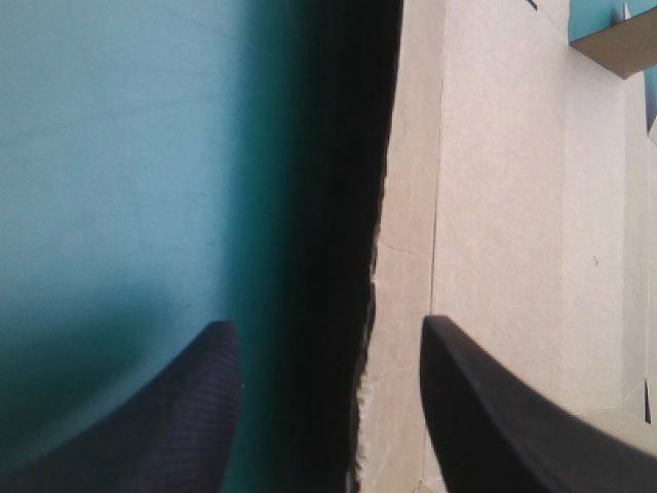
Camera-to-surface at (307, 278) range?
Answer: 6.8in
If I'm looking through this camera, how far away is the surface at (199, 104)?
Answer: 5.7in
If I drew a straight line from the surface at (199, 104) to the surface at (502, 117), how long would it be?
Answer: 7.5in
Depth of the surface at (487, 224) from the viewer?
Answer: 10.5in
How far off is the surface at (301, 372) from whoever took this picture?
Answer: 6.7in
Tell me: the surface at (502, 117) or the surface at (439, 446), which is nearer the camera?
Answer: The surface at (439, 446)
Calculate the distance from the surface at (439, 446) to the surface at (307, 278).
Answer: 3.1in
